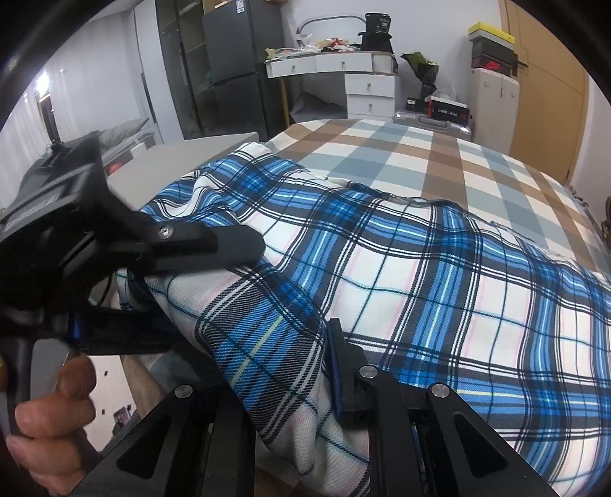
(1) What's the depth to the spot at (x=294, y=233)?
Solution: approximately 16.2 cm
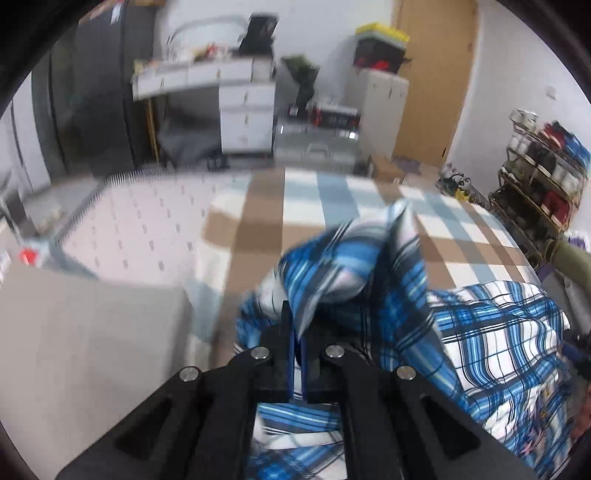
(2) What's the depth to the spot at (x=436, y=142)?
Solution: approximately 172.1 cm
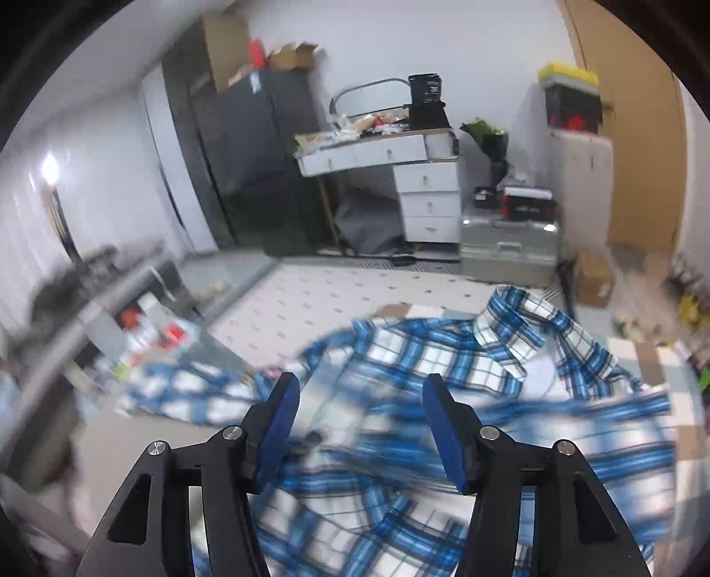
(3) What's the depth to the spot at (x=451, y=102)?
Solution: approximately 126.7 cm
